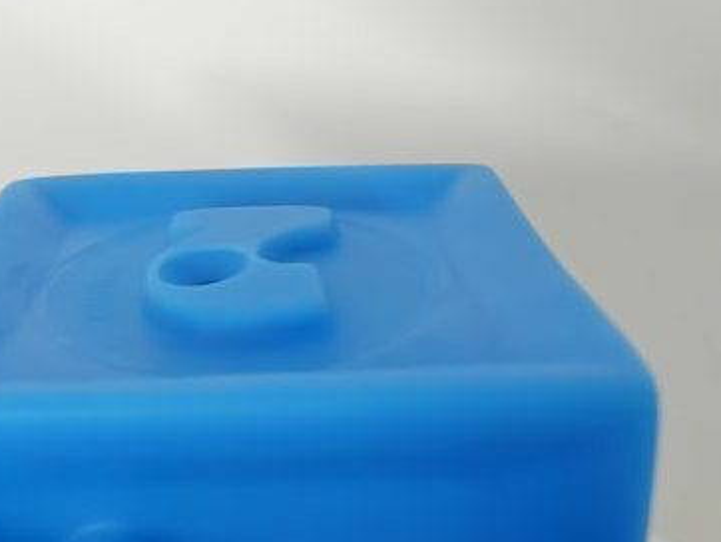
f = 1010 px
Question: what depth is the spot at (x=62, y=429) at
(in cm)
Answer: 6.7 cm

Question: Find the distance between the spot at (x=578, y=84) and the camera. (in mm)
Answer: 184 mm

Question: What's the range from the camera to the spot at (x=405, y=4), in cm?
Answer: 17.6 cm

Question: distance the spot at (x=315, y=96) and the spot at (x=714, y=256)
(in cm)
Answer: 8.1 cm

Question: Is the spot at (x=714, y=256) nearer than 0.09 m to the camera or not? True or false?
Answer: false

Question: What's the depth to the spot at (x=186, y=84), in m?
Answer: 0.177 m

